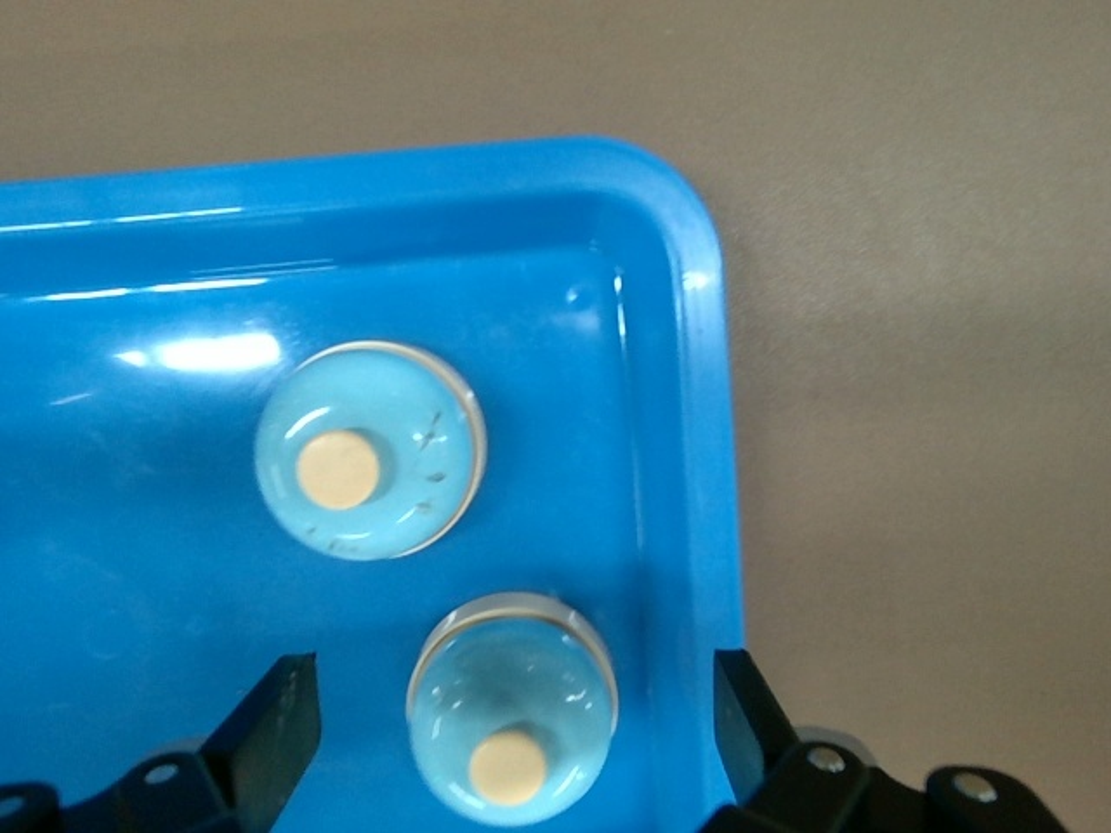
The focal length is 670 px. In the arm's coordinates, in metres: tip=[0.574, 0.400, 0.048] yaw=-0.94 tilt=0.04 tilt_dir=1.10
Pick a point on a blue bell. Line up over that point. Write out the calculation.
Blue bell: pixel (511, 708)
Spot straight below the gripper: (523, 612)
Error right in the picture: about -0.003 m
Error up in the picture: about -0.019 m
Picture right, in the arm's axes = (cos(yaw), sin(yaw)) = (cos(-0.94), sin(-0.94)) = (0.590, -0.808)
Picture up, in the arm's axes = (-sin(yaw), cos(yaw)) = (0.808, 0.590)
Move = error right * picture right + error up * picture up = -0.003 * (0.590, -0.808) + (-0.019) * (0.808, 0.590) = (-0.017, -0.009) m
Goal = tip + move = (0.574, 0.400) + (-0.017, -0.009) = (0.557, 0.391) m
Distance to move = sqrt((-0.017)^2 + (-0.009)^2) = 0.019 m
Already lined up (within 0.02 m)? 0.019 < 0.02, so yes
